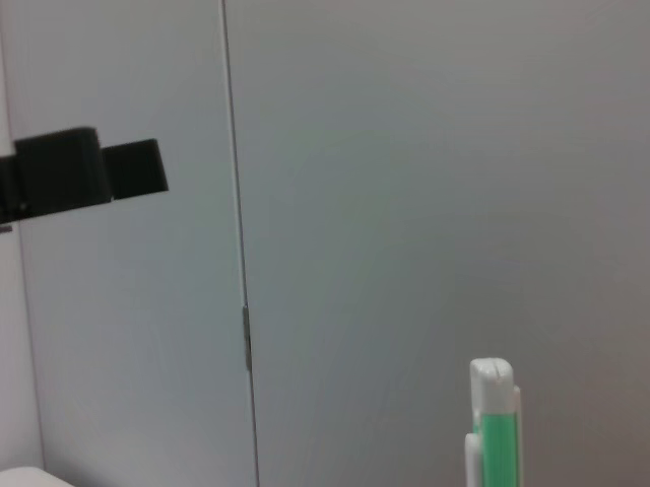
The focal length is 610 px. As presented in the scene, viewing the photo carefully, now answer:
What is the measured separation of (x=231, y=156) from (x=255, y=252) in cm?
7.2

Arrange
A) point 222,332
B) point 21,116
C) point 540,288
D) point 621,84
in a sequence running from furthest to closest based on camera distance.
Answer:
1. point 21,116
2. point 222,332
3. point 540,288
4. point 621,84

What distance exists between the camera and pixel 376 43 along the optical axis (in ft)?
1.16

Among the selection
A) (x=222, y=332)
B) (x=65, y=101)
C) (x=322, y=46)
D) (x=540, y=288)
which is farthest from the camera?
(x=65, y=101)

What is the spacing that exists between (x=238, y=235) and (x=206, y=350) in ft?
0.34

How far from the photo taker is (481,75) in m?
0.32

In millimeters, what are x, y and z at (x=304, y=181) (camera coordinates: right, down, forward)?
(-18, -42, 401)

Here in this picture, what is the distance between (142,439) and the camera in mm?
573

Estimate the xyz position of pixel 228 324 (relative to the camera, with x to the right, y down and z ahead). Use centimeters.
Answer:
(-7.9, 6.0, 46.8)

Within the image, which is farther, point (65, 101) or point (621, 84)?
point (65, 101)

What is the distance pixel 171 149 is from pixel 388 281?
231 millimetres

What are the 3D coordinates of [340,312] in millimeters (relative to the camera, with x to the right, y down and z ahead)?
(6, 43, 391)

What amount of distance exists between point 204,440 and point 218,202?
0.647 feet

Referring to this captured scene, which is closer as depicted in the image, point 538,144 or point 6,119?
point 538,144

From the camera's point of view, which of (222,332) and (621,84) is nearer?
(621,84)

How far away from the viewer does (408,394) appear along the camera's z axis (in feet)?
1.19

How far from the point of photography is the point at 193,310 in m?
0.50

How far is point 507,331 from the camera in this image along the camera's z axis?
0.32 m

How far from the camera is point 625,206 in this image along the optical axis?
10.91 inches

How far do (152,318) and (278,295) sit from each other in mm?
166

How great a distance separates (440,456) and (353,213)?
5.89 inches

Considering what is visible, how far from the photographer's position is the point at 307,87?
39.2 centimetres

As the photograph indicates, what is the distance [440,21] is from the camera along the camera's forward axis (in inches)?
12.89
